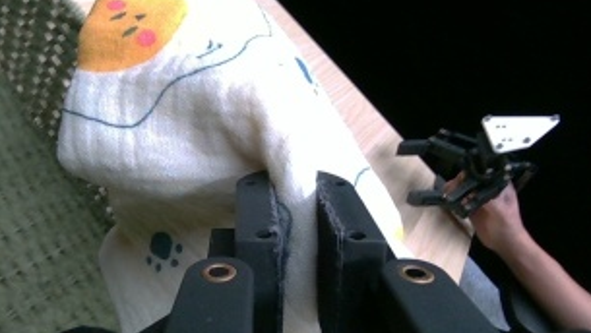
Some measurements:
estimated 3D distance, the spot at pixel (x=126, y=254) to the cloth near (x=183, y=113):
7.5 cm
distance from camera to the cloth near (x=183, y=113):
10.6 cm
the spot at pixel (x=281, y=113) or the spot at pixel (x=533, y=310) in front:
The spot at pixel (x=281, y=113)
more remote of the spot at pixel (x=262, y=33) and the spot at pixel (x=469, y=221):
The spot at pixel (x=469, y=221)
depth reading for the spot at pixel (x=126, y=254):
15.3 cm
